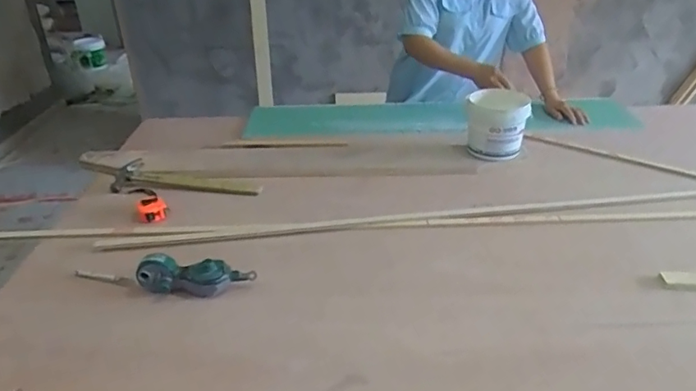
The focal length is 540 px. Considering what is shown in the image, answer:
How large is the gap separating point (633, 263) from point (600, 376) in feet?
1.054

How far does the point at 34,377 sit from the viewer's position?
816 mm

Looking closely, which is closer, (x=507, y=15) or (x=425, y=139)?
(x=425, y=139)

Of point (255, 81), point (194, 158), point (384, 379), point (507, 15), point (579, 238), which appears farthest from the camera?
point (255, 81)

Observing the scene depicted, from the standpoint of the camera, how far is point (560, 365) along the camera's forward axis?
850mm

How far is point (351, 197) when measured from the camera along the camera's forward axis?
1.290 metres

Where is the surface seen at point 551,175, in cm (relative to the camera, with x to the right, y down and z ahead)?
(53.0, -5.2, 139.7)

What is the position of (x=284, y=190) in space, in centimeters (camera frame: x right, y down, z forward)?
(-15.5, -1.1, 130.6)

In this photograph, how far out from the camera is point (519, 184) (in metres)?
1.373

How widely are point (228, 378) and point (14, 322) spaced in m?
0.390

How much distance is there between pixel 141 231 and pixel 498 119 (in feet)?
2.921

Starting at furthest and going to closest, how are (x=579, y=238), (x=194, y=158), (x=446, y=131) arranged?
1. (x=446, y=131)
2. (x=194, y=158)
3. (x=579, y=238)

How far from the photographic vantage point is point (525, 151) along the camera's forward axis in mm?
1464

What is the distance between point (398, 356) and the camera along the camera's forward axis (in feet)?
2.830

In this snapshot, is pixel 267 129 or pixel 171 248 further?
pixel 267 129

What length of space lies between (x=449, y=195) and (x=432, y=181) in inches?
2.14

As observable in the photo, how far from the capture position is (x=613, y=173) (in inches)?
53.64

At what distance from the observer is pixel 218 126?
163.9cm

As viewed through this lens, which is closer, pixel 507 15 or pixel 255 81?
pixel 507 15

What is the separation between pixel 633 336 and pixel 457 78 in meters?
1.095

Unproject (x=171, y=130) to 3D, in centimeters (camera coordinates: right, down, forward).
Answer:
(-52.6, -19.4, 160.0)

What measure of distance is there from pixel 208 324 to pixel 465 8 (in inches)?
52.00

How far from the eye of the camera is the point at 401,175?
4.424 ft
